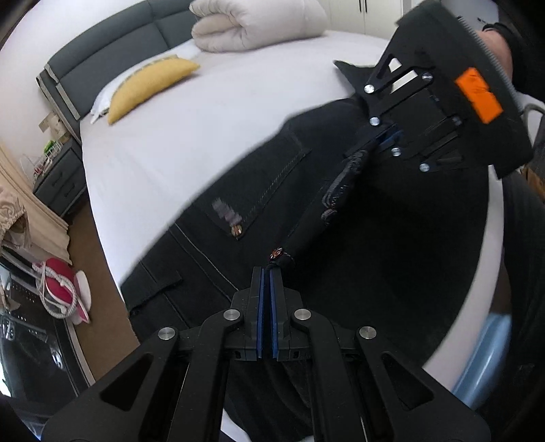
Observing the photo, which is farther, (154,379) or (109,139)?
(109,139)

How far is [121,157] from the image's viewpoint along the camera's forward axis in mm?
427

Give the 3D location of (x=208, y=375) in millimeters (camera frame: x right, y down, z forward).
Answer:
(-17, 44, 47)

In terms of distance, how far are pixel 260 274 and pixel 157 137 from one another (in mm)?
486

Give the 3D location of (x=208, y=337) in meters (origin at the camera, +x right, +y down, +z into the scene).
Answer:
(-0.021, 0.041, 0.064)

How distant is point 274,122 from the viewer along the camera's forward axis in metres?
0.360

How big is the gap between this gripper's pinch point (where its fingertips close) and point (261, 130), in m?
0.298

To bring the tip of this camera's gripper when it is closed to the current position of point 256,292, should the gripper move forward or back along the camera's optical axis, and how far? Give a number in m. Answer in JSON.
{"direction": "back", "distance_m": 0.036}

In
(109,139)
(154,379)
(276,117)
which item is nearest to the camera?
(154,379)

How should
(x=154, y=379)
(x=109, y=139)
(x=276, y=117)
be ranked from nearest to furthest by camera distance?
(x=154, y=379) < (x=276, y=117) < (x=109, y=139)

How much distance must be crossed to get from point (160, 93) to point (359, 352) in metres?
0.978

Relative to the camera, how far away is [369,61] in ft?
1.810

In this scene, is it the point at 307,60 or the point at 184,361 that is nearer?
the point at 184,361

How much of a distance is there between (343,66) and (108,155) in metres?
0.715

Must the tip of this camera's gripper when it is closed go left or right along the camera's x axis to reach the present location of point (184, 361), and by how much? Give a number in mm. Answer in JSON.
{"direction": "left", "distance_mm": 31}

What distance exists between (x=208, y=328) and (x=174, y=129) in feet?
1.640

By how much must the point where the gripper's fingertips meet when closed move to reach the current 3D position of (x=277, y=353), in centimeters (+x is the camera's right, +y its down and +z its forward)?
(0.3, 1.2, -6.6)

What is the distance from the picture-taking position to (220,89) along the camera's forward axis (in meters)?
0.525

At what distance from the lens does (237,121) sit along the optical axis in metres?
0.389

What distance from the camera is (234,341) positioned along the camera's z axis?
6.7 centimetres

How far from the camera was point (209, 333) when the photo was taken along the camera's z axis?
0.217 ft

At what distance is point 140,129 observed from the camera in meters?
0.498

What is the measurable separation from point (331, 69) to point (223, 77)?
366mm

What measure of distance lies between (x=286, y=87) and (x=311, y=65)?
0.728 ft

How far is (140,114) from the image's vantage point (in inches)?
22.90

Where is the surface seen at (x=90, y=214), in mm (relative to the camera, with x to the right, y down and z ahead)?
(-1374, -56, 1190)
